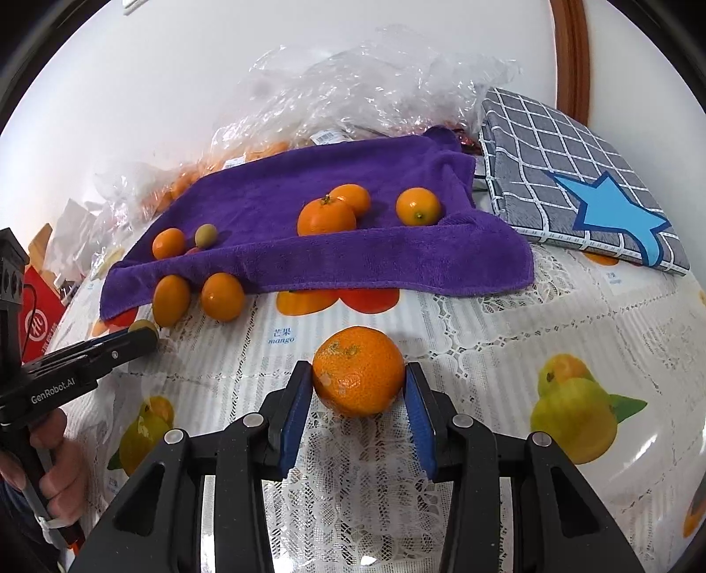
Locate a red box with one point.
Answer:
(38, 318)

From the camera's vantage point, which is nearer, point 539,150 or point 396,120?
point 539,150

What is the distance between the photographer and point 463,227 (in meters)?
0.141

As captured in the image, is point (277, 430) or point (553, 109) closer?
point (277, 430)

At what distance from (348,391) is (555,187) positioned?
0.864 feet

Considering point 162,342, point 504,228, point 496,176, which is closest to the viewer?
point 504,228

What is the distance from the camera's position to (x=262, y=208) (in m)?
0.274

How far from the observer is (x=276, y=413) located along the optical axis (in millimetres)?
77

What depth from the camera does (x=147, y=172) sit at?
329 millimetres

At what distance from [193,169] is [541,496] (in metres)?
0.584

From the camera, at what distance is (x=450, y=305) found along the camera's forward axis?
156 mm

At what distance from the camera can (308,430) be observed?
0.118 metres

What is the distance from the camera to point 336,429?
11.7 centimetres

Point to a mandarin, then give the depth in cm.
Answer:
(358, 373), 10.1 cm

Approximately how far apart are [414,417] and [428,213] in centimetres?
14.4

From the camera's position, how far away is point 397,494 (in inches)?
3.61

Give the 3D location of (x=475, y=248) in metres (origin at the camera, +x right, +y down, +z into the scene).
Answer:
(0.064, -0.028, 0.138)

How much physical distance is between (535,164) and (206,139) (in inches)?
21.26

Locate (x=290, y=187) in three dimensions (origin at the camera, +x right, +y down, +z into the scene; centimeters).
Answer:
(-8.1, -13.3, 29.9)

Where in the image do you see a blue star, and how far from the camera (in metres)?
[574, 185], 0.198 metres
